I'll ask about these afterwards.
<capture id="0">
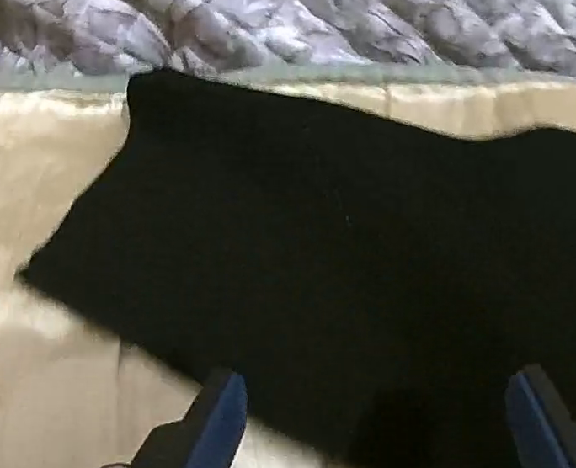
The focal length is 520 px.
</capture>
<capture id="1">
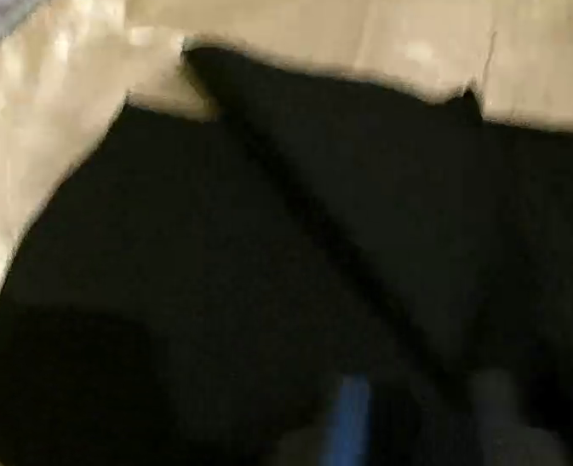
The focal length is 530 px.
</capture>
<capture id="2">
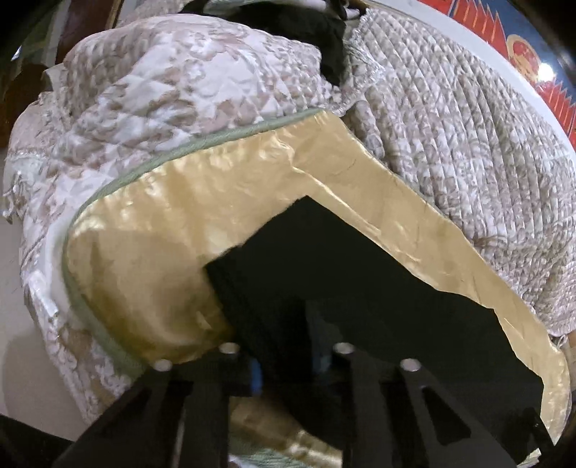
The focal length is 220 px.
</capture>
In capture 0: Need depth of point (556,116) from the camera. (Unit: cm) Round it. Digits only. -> 24
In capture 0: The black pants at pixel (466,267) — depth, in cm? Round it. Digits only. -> 18
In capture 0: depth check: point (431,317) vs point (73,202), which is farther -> point (73,202)
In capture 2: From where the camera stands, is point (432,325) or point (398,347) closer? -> point (398,347)
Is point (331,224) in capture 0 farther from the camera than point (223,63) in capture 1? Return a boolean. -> False
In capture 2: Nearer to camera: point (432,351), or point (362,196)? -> point (432,351)
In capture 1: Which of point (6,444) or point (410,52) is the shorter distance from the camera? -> point (6,444)
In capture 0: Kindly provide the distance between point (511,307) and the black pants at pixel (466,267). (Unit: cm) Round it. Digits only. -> 2
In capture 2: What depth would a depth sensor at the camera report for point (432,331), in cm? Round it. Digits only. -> 16
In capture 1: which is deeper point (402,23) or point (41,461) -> point (402,23)
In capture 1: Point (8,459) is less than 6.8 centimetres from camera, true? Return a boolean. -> False
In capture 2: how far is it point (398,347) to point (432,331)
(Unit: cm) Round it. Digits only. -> 6
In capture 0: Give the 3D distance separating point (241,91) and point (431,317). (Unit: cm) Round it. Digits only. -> 14
